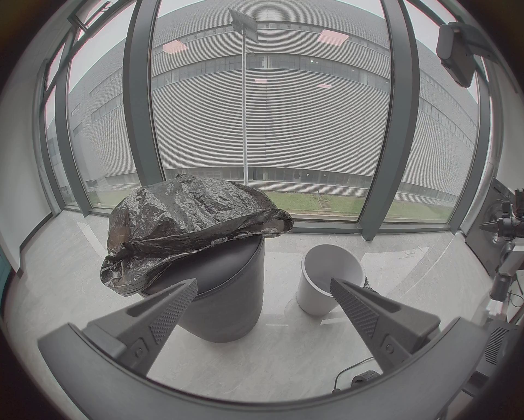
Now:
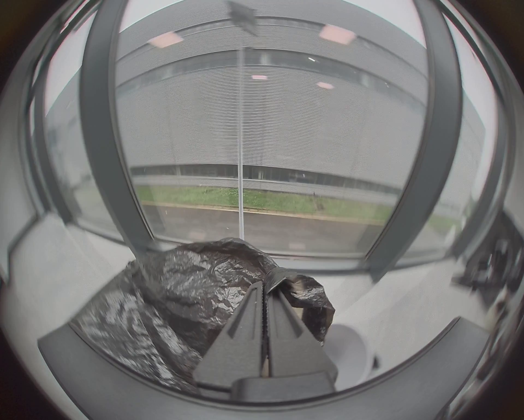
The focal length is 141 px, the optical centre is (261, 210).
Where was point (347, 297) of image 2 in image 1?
hidden
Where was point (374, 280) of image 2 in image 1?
[367, 240]
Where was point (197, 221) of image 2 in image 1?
hidden
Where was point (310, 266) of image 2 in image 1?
[308, 225]
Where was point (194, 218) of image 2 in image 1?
hidden
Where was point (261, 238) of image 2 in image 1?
hidden
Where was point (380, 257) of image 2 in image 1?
[369, 216]
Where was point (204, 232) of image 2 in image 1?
hidden
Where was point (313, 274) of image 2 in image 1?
[311, 232]
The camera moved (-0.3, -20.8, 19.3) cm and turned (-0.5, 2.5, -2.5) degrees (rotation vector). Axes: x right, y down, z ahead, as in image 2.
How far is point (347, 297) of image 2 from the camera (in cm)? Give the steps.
In image 1: hidden, so can't triangulate
Depth: about 61.8 cm
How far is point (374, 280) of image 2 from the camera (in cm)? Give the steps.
In image 1: (367, 240)
Lens distortion: too large to triangulate
Depth: about 65.6 cm
